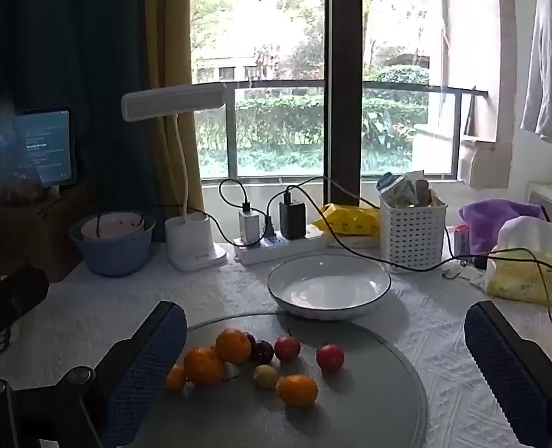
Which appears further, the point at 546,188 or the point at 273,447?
the point at 546,188

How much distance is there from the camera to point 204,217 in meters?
0.666

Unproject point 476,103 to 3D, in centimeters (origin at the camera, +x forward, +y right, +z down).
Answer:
(193.6, 132.5, -80.4)

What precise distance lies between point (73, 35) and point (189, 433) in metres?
0.731

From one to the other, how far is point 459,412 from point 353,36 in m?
0.663

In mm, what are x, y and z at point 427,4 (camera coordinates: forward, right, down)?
(1670, 889, -1353)

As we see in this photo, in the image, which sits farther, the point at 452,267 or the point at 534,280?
the point at 452,267

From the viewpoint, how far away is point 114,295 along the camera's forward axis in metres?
0.510

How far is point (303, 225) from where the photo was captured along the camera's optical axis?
0.653m

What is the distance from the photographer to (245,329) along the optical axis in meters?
0.433

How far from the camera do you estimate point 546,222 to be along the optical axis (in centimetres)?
39.0

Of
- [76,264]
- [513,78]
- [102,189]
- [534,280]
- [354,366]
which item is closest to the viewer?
[354,366]

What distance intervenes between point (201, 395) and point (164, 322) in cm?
27.0

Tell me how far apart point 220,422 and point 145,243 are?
1.190 ft

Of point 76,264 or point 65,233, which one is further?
point 76,264

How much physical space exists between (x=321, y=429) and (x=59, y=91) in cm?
77.3

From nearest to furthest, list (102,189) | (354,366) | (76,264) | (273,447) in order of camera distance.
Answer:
(273,447) < (354,366) < (76,264) < (102,189)

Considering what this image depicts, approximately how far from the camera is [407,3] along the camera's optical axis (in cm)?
169.6

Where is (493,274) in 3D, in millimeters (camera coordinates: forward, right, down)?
(426, 309, 78)

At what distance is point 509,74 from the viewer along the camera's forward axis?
1.718m

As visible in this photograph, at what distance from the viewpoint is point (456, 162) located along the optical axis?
2.092m

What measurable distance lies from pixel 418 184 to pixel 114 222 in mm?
555

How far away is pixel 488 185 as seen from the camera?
2029 millimetres
